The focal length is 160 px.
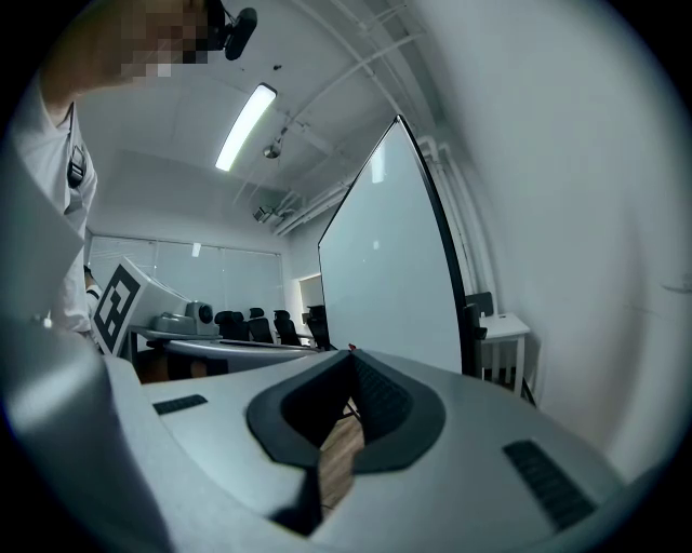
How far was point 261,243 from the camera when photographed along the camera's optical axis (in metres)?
3.019

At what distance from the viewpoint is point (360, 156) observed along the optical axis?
2.220m

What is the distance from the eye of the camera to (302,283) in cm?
316.6

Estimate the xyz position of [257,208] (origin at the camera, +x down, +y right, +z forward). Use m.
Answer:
(-1.302, -1.862, 3.023)

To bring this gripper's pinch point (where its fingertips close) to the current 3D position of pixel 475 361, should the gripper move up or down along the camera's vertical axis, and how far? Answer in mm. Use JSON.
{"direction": "down", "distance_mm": 137}

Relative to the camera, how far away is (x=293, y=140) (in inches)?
73.71

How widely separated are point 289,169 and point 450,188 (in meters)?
2.406

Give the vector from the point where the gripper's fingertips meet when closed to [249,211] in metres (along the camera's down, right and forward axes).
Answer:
(-1.278, -1.983, 2.800)

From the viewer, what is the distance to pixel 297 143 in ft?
6.297

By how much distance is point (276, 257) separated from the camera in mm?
3221

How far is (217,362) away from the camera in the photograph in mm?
83

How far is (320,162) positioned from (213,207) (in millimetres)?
2113

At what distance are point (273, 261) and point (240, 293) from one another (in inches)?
35.18

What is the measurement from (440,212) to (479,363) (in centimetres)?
35.0

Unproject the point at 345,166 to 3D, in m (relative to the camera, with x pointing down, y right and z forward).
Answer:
(-1.659, -0.034, 2.325)

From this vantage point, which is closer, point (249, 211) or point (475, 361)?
point (475, 361)

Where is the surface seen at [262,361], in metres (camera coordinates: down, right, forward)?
(0.061, -0.058, 0.096)

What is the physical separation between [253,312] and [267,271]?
85.5 centimetres

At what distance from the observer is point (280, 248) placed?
3.294 meters

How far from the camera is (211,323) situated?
142 mm

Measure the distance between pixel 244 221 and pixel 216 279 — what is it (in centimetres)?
122.7
